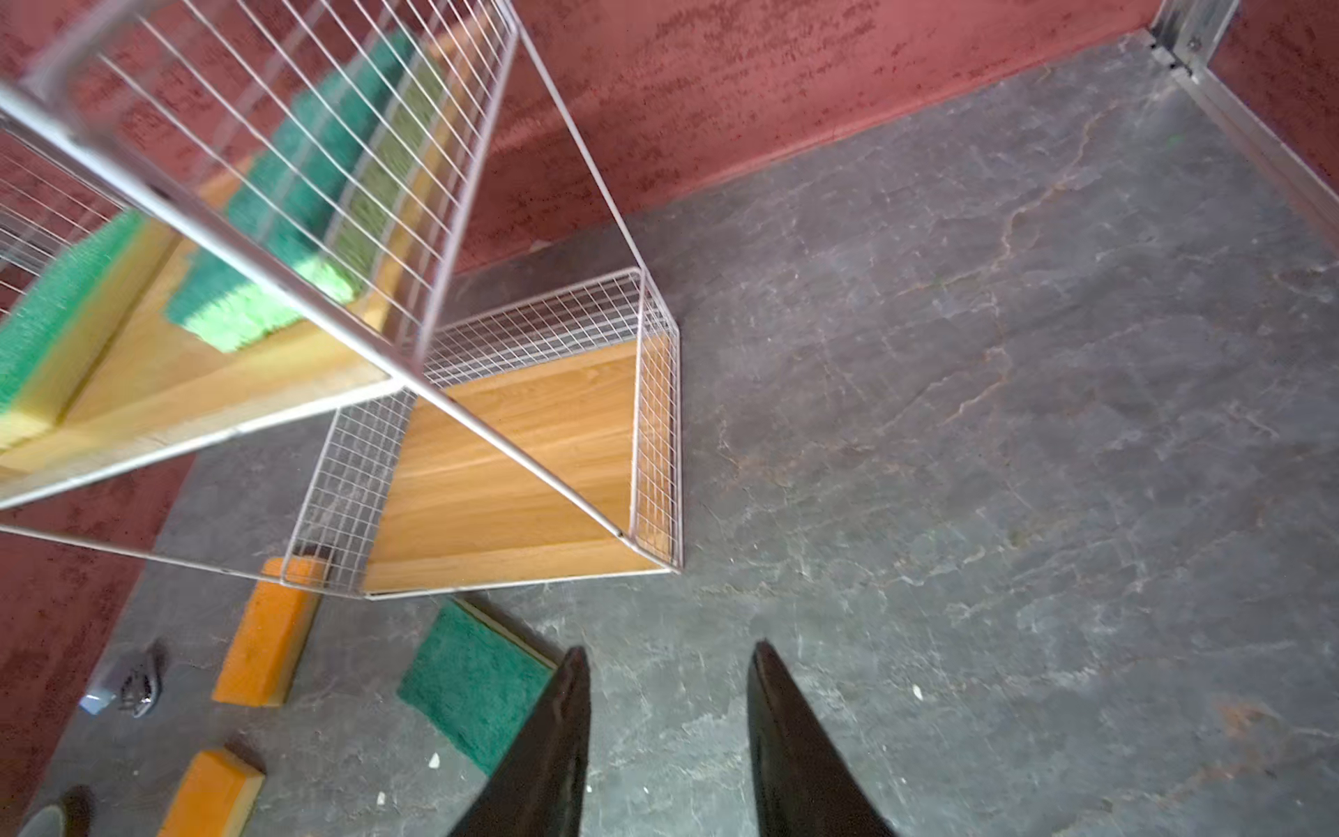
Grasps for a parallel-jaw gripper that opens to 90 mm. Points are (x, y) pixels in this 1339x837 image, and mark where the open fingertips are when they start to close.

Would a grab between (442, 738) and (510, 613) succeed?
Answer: Yes

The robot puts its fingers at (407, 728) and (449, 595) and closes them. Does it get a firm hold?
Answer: No

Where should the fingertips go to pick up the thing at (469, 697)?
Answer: [[450, 748], [513, 614]]

